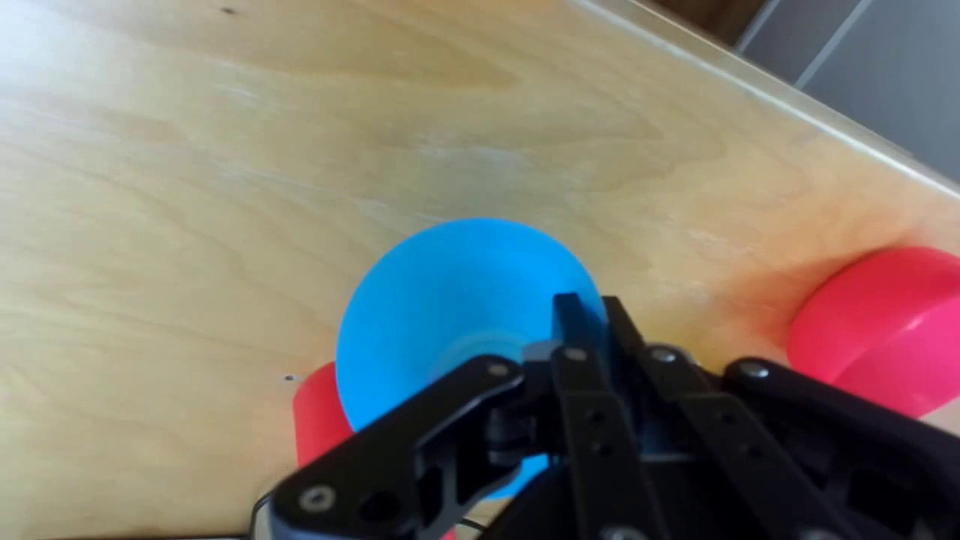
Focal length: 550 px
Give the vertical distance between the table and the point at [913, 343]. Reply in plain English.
It's 2.4 inches up.
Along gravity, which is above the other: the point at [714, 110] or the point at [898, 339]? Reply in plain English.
It's the point at [898, 339].
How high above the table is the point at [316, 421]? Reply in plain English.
Its height is 1.1 inches.
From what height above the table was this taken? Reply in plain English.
It's 7.0 inches up.
